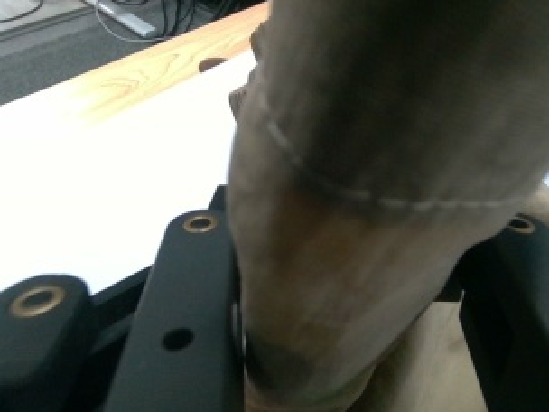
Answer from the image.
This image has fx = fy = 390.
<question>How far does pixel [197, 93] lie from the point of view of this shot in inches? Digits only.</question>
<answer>17</answer>
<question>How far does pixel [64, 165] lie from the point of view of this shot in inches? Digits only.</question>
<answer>13</answer>
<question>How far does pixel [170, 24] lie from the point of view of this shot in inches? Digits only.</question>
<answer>70</answer>
